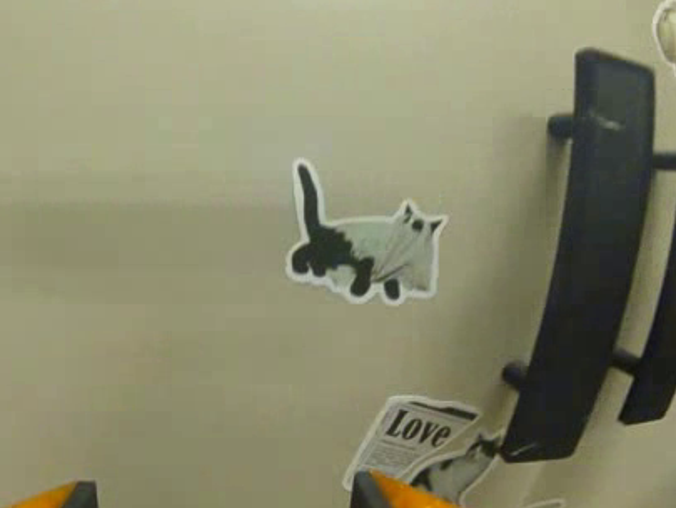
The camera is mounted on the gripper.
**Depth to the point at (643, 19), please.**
0.20 metres

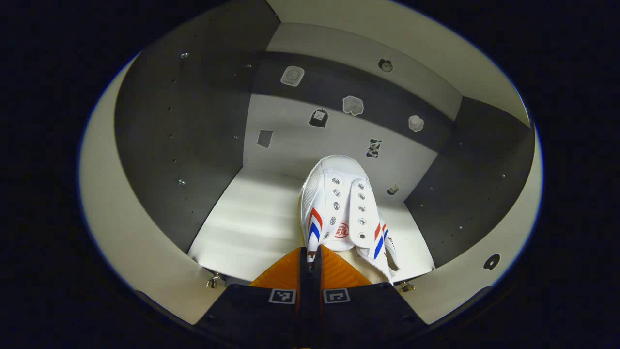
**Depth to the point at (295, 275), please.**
0.09 metres

